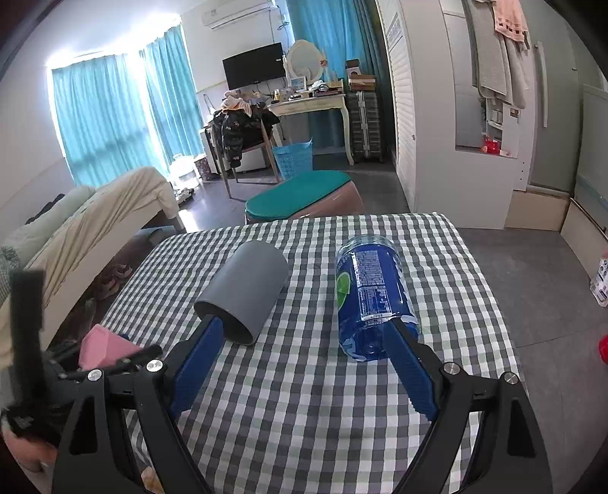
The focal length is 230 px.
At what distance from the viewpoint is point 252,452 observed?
14.0 cm

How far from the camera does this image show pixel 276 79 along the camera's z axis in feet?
6.720

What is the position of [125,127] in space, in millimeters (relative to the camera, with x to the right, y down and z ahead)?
(-2508, -1800, 2179)

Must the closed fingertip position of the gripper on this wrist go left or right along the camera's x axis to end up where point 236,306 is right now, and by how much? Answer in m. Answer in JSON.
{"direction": "left", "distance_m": 0.062}

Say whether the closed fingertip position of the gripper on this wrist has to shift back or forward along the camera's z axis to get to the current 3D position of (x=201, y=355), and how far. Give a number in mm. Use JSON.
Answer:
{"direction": "back", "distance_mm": 44}

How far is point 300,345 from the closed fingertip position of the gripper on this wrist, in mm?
109

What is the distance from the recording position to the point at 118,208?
109.9 cm

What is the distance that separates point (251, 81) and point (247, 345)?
9.196ft

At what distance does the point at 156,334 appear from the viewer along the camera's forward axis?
25.7 centimetres

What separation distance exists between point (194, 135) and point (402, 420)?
363.4cm

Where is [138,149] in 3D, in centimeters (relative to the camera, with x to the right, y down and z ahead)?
(-241.8, -153.7, 249.5)

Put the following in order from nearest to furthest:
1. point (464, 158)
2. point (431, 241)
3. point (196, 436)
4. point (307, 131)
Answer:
point (196, 436)
point (431, 241)
point (464, 158)
point (307, 131)

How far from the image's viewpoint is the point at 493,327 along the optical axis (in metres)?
0.182

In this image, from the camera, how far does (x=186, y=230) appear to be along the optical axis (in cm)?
166.6

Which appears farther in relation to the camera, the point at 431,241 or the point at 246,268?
the point at 431,241

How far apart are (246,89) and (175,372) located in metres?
2.962

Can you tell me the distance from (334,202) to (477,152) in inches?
34.17

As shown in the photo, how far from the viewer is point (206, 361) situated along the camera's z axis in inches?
3.47

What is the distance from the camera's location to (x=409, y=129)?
105.7 centimetres

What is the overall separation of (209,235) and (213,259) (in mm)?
86

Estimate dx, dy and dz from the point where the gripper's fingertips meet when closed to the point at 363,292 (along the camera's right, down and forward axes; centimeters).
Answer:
(4.5, -0.7, 5.3)

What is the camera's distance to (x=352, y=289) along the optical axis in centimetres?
19.4

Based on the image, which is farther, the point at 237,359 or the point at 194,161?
the point at 194,161

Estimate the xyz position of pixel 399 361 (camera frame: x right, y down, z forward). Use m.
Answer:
(0.040, 0.045, 0.087)

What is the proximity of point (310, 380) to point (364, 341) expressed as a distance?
65 mm

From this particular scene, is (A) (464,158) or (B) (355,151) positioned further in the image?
(B) (355,151)

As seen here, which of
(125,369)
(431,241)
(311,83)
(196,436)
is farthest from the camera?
(311,83)
